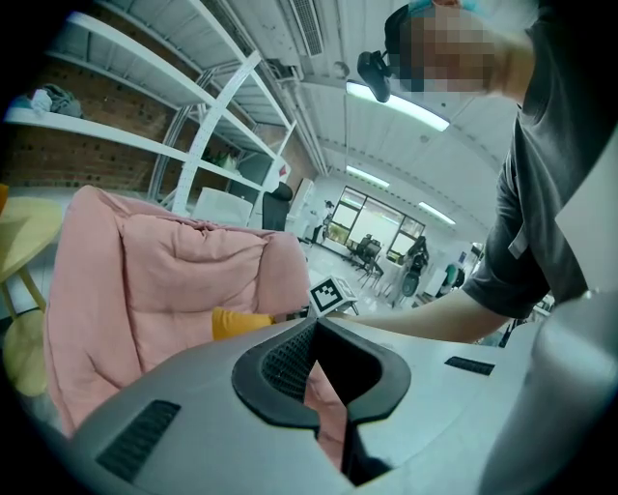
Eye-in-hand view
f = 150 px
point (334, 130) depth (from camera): 9 ft
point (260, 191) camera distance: 6 ft
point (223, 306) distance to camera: 1 ft
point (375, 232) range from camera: 15 ft
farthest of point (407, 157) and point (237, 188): point (407, 157)
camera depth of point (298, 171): 13 ft
